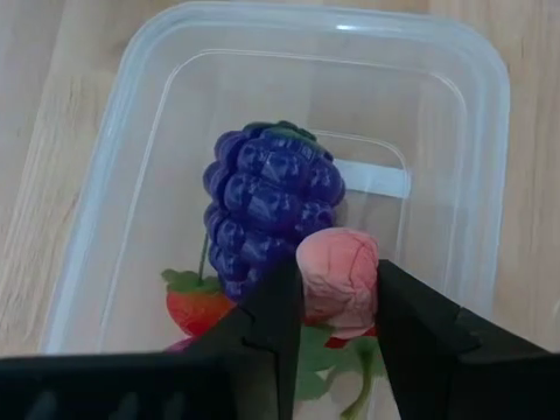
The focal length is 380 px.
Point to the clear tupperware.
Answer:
(462, 175)

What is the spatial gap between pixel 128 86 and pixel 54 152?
89 mm

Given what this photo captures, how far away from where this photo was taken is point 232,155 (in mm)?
119

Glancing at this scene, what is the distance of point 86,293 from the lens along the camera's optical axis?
0.12 m

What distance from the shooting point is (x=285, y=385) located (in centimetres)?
6.9

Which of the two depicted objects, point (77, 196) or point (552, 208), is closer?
point (552, 208)

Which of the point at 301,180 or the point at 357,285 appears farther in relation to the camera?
the point at 301,180

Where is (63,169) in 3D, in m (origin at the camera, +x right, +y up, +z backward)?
(-0.105, 0.020, -0.192)

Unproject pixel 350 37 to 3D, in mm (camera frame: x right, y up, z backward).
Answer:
(23, 57, -124)

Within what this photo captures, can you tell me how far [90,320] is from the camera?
13.0cm

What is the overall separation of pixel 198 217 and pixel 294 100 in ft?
0.22

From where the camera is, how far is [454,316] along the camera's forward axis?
6.8cm

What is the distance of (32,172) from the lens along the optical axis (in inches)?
7.71

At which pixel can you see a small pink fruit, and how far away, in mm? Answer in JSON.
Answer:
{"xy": [337, 271], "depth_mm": 94}

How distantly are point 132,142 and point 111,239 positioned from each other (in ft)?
0.11

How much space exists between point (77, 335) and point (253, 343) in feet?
0.30

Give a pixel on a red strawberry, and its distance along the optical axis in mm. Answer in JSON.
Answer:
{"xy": [194, 306], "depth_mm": 135}

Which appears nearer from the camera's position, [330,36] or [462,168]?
[330,36]

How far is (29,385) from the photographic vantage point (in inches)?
1.46

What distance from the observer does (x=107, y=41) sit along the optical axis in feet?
0.66
